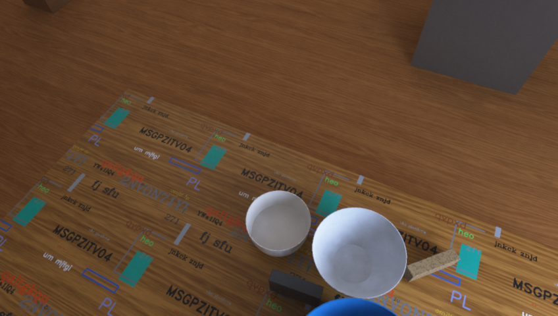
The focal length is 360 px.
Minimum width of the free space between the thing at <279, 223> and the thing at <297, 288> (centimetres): 4.0
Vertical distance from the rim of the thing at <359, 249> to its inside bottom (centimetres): 8.4
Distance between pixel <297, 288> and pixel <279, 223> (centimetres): 17.8
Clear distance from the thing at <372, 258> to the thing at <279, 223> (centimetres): 2.2
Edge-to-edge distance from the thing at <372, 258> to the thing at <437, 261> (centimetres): 2.9
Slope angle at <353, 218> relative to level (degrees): 64
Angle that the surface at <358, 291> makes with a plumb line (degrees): 33
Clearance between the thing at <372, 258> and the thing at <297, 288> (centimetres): 0.9
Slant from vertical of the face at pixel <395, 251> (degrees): 26
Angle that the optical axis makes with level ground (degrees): 56
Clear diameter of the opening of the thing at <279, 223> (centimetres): 13.6
